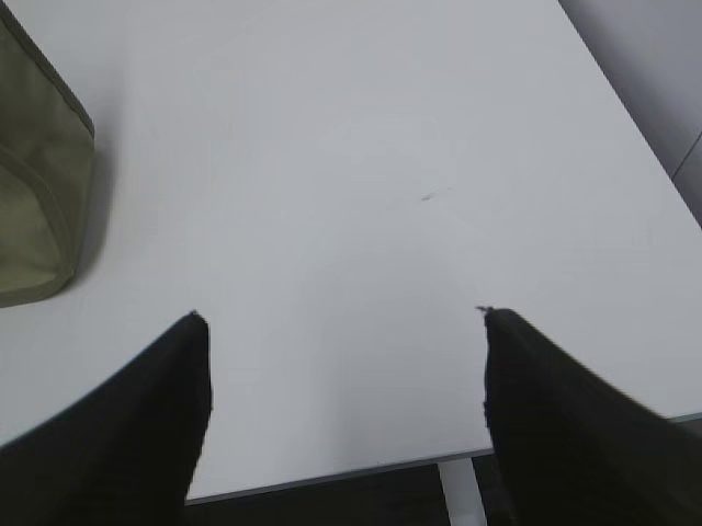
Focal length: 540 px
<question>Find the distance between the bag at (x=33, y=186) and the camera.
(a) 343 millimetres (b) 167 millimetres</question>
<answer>a</answer>
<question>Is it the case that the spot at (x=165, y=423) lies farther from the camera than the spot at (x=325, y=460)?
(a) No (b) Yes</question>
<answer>a</answer>
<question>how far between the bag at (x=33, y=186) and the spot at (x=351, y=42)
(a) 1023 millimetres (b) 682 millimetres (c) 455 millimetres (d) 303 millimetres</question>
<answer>d</answer>
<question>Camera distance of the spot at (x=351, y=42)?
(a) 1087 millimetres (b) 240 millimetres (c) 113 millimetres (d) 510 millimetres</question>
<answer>d</answer>
